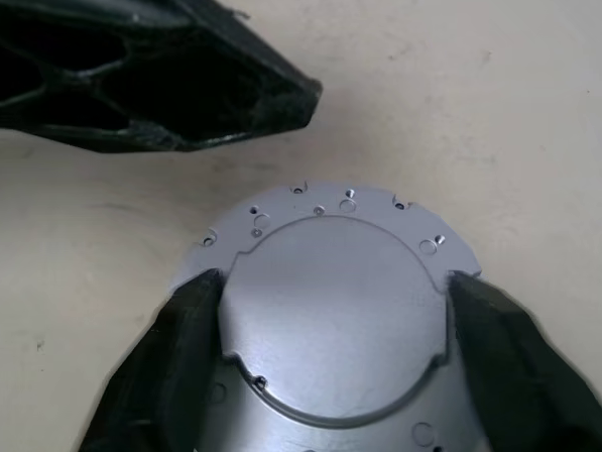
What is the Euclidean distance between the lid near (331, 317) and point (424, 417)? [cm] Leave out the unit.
2.8
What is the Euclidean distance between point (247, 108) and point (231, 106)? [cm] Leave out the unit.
0.3
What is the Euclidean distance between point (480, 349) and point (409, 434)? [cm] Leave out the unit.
2.2
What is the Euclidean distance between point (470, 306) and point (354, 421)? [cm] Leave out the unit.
3.5
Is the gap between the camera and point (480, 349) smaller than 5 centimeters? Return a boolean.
false
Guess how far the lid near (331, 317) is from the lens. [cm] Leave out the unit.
9.3
